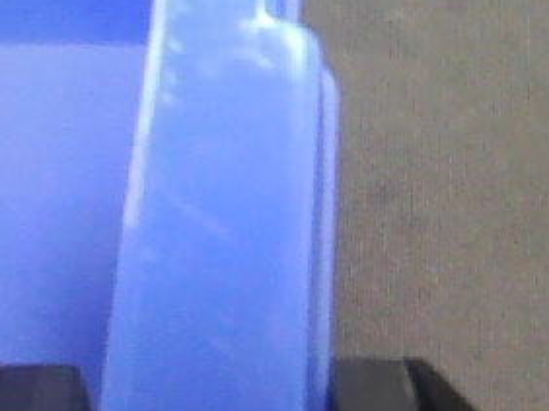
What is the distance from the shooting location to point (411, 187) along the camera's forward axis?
53.3 centimetres

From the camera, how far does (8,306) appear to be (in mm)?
287

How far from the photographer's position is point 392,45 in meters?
0.58

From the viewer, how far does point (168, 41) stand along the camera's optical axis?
112 mm

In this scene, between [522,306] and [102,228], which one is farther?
[522,306]

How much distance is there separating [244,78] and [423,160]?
17.40 inches

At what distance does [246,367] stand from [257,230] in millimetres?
15

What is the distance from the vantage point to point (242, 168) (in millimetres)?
106

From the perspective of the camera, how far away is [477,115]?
55.8 cm

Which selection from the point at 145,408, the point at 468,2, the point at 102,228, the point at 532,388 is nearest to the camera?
the point at 145,408

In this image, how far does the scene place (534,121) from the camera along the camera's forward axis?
1.827ft

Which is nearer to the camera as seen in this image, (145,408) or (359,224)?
(145,408)

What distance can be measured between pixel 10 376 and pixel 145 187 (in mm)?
25

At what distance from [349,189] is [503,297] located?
0.09 metres

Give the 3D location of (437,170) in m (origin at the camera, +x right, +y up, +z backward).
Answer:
(0.089, 0.020, -0.540)

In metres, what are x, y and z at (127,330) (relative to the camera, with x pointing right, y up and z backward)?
(-0.015, -0.013, -0.100)

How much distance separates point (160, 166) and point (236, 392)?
26mm

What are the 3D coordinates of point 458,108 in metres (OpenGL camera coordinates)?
(0.105, 0.056, -0.561)

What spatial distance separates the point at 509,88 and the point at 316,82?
1.575ft

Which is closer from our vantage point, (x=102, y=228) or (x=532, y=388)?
(x=102, y=228)

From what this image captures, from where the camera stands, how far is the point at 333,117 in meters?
0.11

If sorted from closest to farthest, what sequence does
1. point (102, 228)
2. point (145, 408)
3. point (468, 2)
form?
point (145, 408), point (102, 228), point (468, 2)

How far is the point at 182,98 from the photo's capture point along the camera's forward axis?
10.9 centimetres
